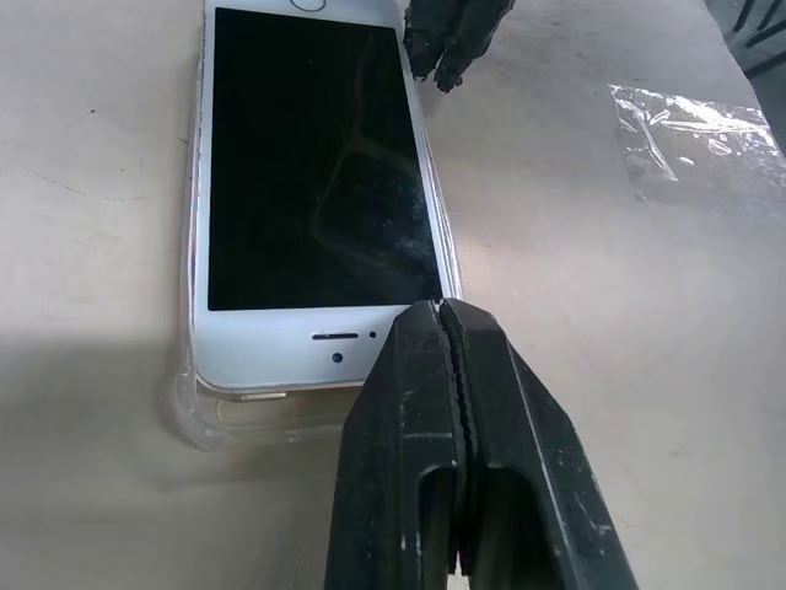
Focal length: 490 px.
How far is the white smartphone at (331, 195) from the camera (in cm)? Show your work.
True size: about 5.5 cm
Edge pixels: (199, 195), (435, 195)
Size in the image = 435 - 199 = 236 px
Depth = focal length * true size / size in the image = 490 * 5.5 / 236 = 11.4 cm
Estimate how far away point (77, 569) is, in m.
0.073
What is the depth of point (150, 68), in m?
0.125
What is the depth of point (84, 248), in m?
0.099
